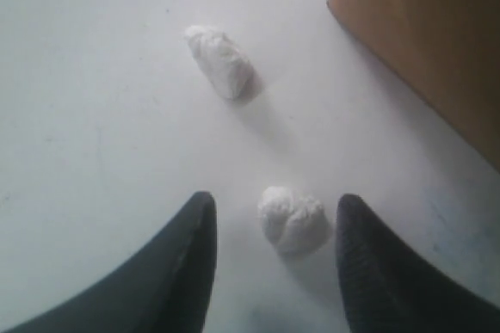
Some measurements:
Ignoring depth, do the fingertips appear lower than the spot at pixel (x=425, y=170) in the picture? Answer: Yes.
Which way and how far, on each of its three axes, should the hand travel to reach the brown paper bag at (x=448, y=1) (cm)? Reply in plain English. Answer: 2.9 centimeters to the right, 6.4 centimeters up and 2.9 centimeters back in the gripper frame.
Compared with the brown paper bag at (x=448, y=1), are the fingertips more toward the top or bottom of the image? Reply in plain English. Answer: The fingertips are closer to the bottom edge than the brown paper bag at (x=448, y=1).
